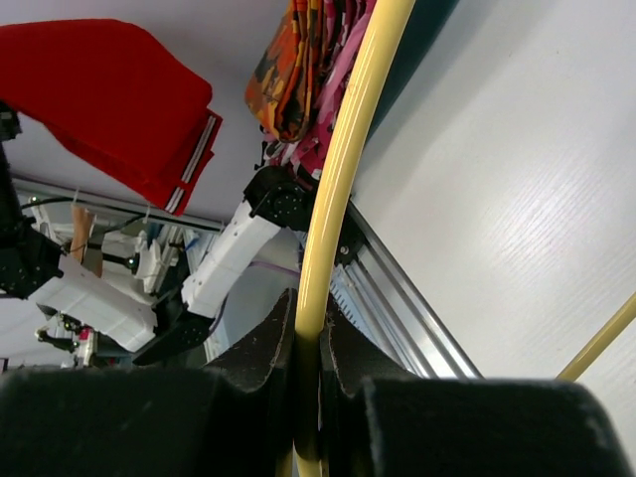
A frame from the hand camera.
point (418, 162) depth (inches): 20.4
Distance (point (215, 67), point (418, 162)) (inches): 17.5
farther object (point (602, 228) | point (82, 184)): point (82, 184)
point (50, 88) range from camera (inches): 17.1
